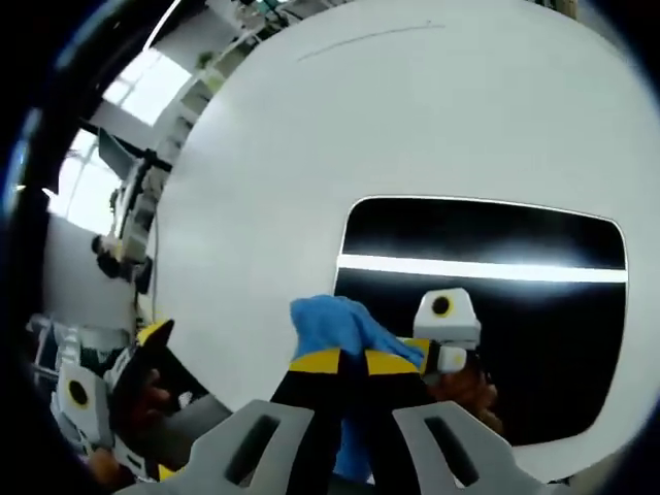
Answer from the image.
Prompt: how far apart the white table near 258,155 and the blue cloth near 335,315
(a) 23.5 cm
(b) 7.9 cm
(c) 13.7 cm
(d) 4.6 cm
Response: a

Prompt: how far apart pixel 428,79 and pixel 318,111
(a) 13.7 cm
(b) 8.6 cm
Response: a

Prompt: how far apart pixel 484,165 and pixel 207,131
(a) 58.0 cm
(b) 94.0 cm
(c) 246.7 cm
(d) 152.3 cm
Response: a

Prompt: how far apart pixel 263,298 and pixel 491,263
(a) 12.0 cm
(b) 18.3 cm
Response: b

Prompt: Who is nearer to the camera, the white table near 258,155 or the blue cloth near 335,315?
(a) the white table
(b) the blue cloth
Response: b

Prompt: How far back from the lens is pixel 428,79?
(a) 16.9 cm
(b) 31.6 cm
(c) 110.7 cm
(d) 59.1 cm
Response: a

